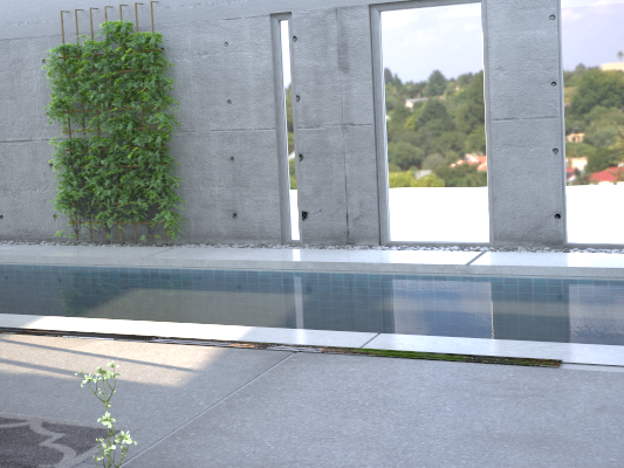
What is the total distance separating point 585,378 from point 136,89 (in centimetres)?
697

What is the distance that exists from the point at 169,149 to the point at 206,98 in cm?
71

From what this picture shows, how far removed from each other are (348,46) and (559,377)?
18.3ft

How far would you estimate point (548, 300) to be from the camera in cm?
826

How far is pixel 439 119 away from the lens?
10526mm

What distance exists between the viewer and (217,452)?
16.0 ft

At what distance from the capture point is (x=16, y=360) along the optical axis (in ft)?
22.0

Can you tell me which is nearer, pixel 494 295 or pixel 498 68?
pixel 494 295

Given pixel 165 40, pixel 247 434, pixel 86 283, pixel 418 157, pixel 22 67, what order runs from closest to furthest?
pixel 247 434
pixel 86 283
pixel 418 157
pixel 165 40
pixel 22 67

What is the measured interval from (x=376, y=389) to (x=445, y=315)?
2168 millimetres

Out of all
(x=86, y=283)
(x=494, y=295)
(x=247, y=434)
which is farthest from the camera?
(x=86, y=283)

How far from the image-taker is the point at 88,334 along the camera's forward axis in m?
7.39

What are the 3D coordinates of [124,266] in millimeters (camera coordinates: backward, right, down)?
(-10794, -1964, 340)

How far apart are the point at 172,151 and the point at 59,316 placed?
3633mm

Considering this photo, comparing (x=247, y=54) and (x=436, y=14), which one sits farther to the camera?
(x=247, y=54)

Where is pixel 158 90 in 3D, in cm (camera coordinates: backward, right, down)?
(-1134, -169, -159)

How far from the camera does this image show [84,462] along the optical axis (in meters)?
4.78

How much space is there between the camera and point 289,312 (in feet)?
26.8

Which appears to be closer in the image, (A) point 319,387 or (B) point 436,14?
(A) point 319,387

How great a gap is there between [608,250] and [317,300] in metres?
3.02

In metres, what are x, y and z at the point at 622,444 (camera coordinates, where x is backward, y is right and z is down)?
(-4.84, 1.38, 0.93)

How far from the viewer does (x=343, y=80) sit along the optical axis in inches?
423

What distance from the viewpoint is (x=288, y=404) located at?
5582 mm
